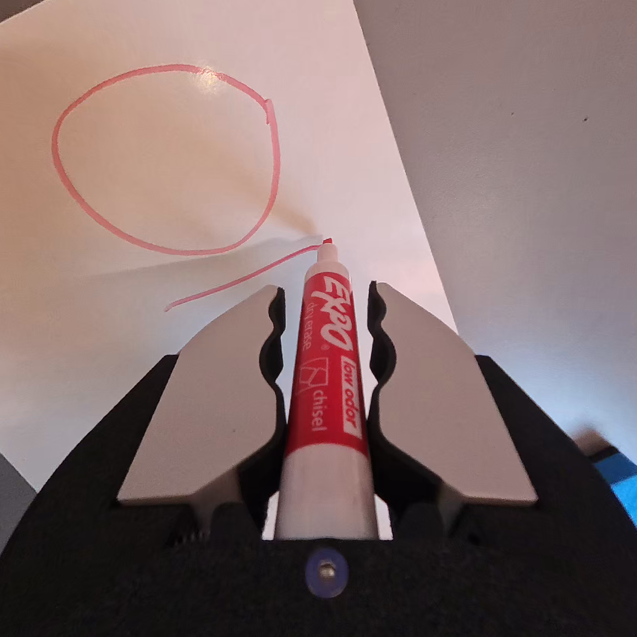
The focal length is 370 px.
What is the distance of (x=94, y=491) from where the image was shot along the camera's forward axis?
0.212 feet

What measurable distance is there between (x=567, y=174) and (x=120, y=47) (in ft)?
0.61

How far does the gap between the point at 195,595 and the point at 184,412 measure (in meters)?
0.04

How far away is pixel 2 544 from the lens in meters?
0.21

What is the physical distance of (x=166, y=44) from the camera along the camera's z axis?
0.438ft

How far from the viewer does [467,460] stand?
0.07 m

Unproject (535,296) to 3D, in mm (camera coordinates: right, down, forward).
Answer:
(105, -11, 176)

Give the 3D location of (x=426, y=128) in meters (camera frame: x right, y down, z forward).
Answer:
(0.045, -0.078, 0.148)

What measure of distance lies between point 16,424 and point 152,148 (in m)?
0.15

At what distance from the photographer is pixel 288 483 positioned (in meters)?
0.07

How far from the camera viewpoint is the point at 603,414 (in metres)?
0.20

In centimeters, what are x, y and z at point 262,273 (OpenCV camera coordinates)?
(-2.5, -2.0, 16.5)

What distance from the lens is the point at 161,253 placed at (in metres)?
0.16

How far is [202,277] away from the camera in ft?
0.54

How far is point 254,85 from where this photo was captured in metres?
0.14
